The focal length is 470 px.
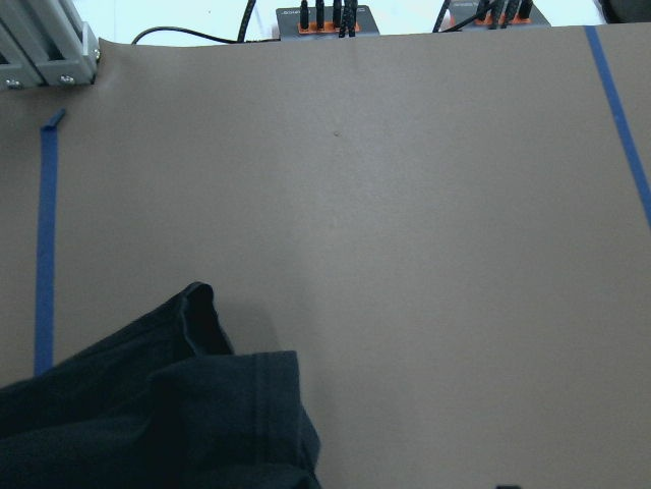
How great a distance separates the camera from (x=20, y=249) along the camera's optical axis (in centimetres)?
28.8

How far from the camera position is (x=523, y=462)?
11.23 inches

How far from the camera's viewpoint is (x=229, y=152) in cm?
32.1

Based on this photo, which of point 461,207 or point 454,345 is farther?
point 461,207

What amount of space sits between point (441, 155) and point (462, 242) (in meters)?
0.07

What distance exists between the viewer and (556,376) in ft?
0.99

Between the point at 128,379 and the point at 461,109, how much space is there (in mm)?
288

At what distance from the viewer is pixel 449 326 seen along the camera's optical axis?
30.4cm

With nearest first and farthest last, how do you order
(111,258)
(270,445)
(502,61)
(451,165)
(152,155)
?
(270,445)
(111,258)
(152,155)
(451,165)
(502,61)

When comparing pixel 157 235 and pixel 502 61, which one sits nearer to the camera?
pixel 157 235

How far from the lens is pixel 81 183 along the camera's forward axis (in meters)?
0.30

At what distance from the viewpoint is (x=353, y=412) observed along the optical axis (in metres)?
0.28

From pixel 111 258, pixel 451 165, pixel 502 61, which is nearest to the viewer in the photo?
pixel 111 258

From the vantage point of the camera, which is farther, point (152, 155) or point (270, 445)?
point (152, 155)

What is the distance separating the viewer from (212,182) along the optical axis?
1.028ft

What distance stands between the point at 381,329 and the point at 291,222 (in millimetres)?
91

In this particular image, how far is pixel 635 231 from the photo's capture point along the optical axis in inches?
13.24

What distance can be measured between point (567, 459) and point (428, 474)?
3.47 inches

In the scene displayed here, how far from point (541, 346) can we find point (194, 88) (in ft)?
0.96

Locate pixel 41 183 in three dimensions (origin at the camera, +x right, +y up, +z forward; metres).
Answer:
(-0.183, 0.038, 0.300)

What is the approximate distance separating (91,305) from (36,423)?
0.07 metres

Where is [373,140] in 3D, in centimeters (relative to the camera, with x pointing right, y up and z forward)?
(3.3, 7.3, 33.5)

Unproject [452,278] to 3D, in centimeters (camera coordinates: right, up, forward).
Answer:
(8.3, -2.4, 31.3)
